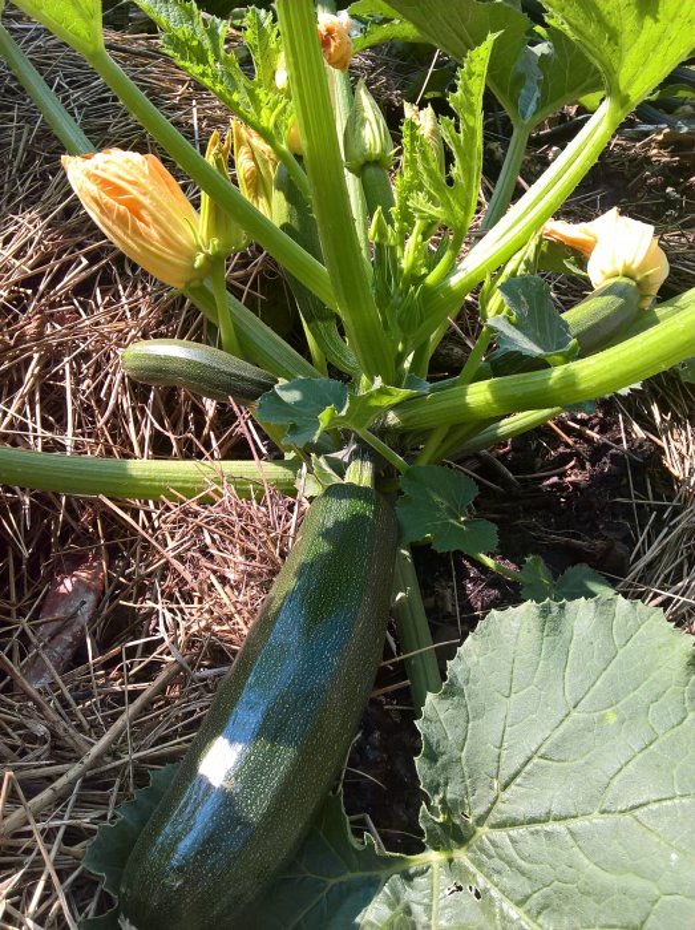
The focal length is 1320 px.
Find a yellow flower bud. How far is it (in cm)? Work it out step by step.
Location: (140, 211)
Edge pixels: (87, 156), (201, 275)
Apparent size = sqrt((201 - 87)**2 + (275 - 156)**2) = 165 px
Physical size ~ 10.2 cm
Depth = focal length * physical size / apparent size = 1320 * 10.2 / 165 = 81.6 cm
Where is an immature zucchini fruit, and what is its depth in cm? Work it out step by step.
Location: (271, 727)
Edge pixels: (172, 926), (383, 500)
Apparent size = sqrt((383 - 172)**2 + (926 - 500)**2) = 475 px
Physical size ~ 25.5 cm
Depth = focal length * physical size / apparent size = 1320 * 25.5 / 475 = 70.9 cm
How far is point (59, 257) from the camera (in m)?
1.00
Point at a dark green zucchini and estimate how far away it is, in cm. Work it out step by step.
Location: (196, 370)
Edge pixels: (122, 354), (273, 387)
Apparent size = sqrt((273 - 122)**2 + (387 - 354)**2) = 155 px
Physical size ~ 9.9 cm
Depth = focal length * physical size / apparent size = 1320 * 9.9 / 155 = 84.3 cm
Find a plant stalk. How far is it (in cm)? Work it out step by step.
Location: (214, 182)
Edge pixels: (92, 57), (334, 307)
Apparent size = sqrt((334 - 92)**2 + (307 - 57)**2) = 348 px
Physical size ~ 20.8 cm
Depth = focal length * physical size / apparent size = 1320 * 20.8 / 348 = 78.9 cm
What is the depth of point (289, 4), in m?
0.66
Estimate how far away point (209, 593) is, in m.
0.84
